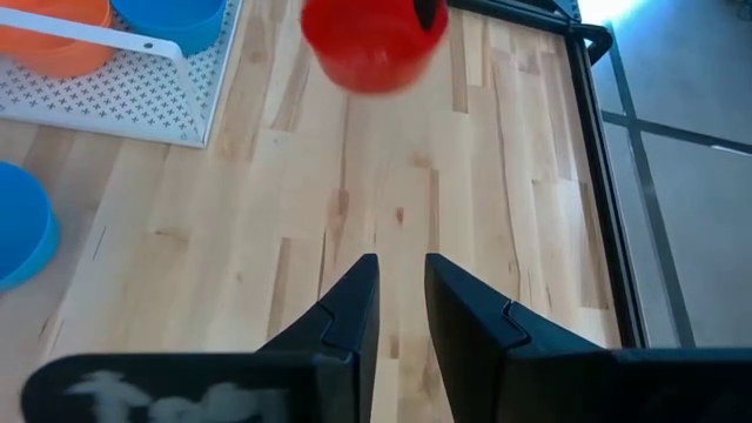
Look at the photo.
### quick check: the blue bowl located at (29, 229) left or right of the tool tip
left

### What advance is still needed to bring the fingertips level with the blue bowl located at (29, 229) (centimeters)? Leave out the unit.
21.1

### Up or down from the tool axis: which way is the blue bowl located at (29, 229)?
down

